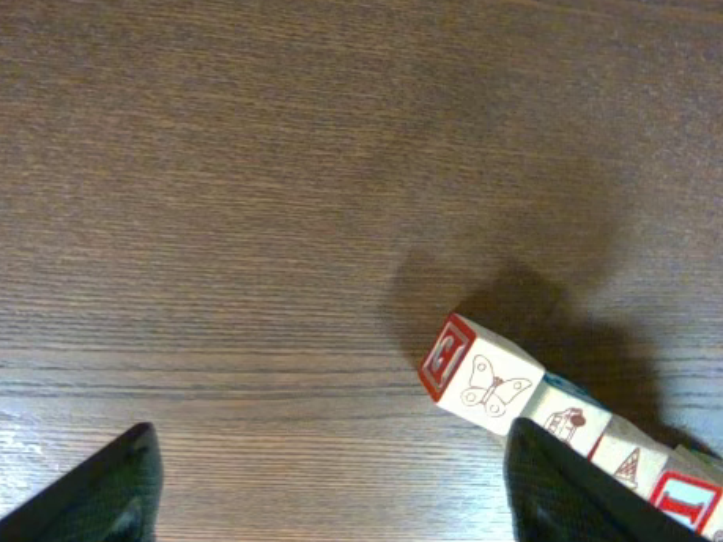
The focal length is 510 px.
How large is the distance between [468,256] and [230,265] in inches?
3.68

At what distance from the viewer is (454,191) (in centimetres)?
20.0

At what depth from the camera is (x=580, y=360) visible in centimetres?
22.3

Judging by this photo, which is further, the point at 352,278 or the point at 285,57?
the point at 352,278

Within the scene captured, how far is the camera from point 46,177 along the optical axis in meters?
0.178

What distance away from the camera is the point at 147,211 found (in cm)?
18.6

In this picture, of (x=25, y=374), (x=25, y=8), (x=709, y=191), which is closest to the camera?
(x=25, y=8)

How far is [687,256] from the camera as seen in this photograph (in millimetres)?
220

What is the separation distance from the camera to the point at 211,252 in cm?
19.2

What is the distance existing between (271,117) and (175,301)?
79 mm

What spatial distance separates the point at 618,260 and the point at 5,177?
23.9 centimetres

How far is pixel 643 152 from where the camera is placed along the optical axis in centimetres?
20.8

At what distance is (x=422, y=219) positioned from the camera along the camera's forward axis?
20.1 cm

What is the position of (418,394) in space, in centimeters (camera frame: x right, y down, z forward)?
(2.4, 5.2, 21.6)

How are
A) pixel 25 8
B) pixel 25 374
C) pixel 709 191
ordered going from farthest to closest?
pixel 709 191 > pixel 25 374 > pixel 25 8

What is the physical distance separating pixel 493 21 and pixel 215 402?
18.2cm

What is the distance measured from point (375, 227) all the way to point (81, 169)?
110 millimetres

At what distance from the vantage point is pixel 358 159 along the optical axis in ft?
0.632

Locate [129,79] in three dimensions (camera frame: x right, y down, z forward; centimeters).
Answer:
(-8.2, -6.8, 17.6)

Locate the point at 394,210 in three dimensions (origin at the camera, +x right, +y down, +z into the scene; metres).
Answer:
(0.013, -0.023, 0.199)

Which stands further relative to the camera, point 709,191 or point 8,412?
point 709,191

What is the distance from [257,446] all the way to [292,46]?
0.516 feet
